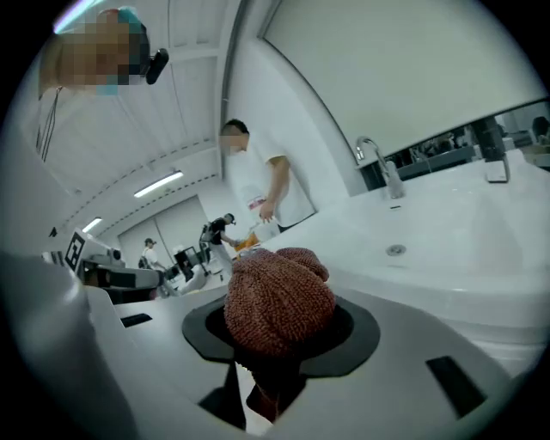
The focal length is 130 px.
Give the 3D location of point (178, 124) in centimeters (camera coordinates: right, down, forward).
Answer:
(-168.2, -160.0, 155.8)

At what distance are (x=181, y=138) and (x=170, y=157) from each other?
482mm

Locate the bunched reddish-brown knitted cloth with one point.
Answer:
(277,300)

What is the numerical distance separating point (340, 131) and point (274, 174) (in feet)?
1.72

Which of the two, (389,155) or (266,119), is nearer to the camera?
(389,155)

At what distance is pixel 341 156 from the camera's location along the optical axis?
27.01 inches

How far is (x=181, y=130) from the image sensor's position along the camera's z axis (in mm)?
1720

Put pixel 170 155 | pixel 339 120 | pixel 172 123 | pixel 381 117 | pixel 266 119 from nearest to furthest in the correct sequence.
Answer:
pixel 381 117 < pixel 339 120 < pixel 266 119 < pixel 172 123 < pixel 170 155

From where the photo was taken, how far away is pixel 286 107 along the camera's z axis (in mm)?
731

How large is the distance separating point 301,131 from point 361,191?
0.54 metres

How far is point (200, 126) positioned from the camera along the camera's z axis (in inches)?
74.73

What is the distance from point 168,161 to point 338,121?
3.01m

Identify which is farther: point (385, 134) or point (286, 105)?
point (286, 105)

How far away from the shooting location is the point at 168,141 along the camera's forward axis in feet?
5.78

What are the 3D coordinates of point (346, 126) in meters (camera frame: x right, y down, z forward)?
(0.419, -0.574, 0.649)

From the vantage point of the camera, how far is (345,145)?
713 millimetres

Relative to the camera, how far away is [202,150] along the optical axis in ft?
7.58

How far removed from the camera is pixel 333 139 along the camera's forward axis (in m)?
0.68
